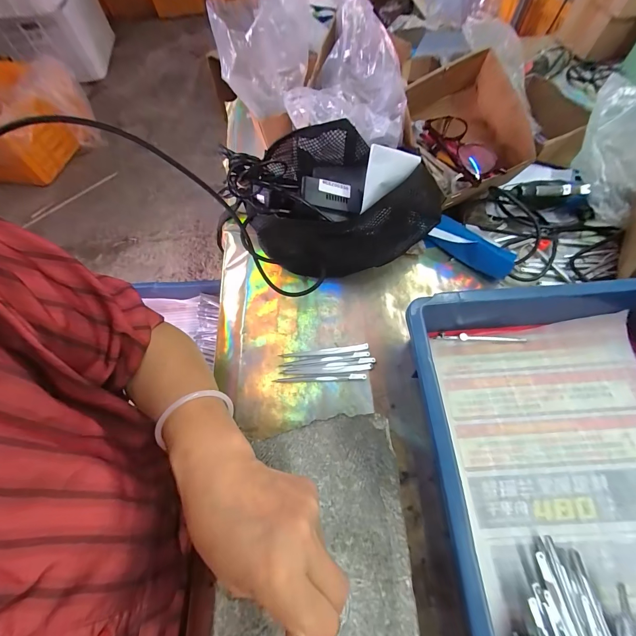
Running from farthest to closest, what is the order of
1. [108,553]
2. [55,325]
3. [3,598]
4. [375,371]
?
[375,371]
[55,325]
[108,553]
[3,598]

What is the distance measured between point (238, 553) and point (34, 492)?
0.116 m

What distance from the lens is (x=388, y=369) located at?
360mm

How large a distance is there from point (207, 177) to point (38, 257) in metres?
1.320

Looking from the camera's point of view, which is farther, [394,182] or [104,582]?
[394,182]

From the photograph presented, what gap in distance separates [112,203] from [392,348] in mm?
1516

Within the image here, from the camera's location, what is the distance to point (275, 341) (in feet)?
1.248

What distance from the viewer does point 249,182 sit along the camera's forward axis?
385 millimetres

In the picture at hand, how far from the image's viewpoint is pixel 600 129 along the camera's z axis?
1.374 feet

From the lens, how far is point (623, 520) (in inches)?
11.06

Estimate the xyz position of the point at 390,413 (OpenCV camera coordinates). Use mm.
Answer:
(80, 106, 338)

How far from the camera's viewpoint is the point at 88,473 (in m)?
0.191

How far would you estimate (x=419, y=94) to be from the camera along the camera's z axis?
1.324 ft

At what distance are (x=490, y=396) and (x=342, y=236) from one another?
251mm

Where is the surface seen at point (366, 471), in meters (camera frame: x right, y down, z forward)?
(0.042, 0.133, 0.263)

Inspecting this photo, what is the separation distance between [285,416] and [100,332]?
0.637 ft

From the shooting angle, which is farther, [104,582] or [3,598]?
[104,582]

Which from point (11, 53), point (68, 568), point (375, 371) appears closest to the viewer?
point (68, 568)

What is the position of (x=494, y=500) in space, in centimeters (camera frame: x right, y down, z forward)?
(16.9, 17.5, 29.3)

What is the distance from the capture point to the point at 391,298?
1.317 feet

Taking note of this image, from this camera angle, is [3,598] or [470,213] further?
[470,213]

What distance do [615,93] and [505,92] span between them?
161 millimetres

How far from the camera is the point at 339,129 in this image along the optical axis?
1.198 feet
